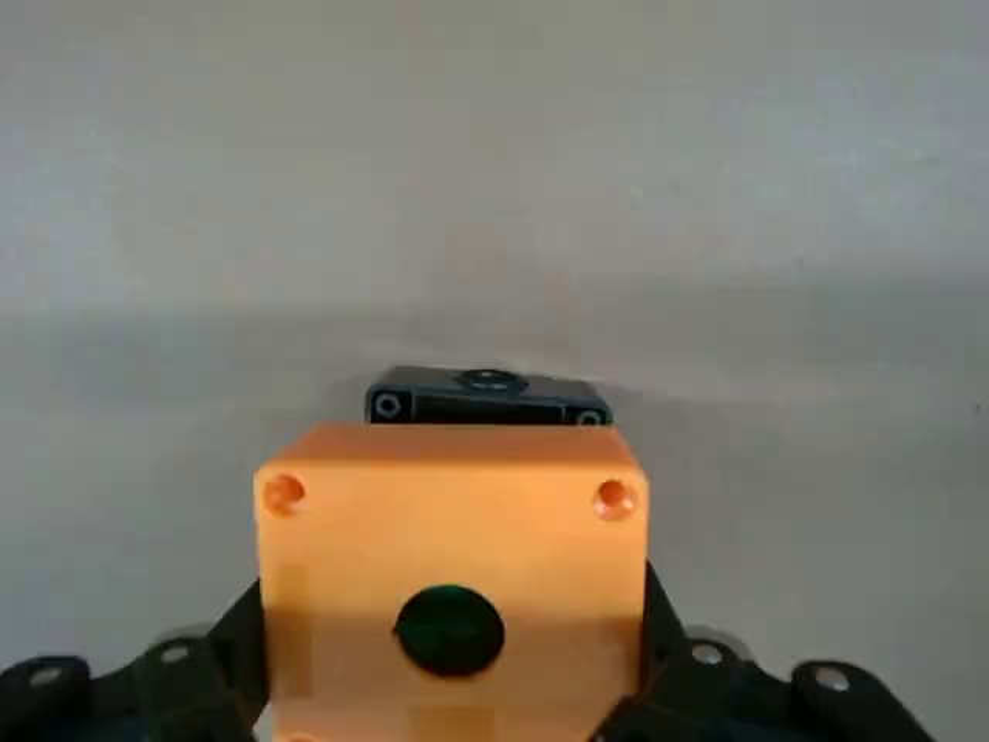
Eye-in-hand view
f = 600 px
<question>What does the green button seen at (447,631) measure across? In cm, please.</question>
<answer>2.0 cm</answer>
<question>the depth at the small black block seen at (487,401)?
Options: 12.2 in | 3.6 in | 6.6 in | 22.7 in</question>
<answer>6.6 in</answer>
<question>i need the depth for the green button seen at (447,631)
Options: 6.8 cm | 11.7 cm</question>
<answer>11.7 cm</answer>
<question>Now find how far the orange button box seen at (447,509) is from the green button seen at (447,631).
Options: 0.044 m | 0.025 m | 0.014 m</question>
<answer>0.025 m</answer>
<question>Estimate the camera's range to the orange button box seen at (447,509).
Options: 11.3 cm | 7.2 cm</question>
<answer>11.3 cm</answer>
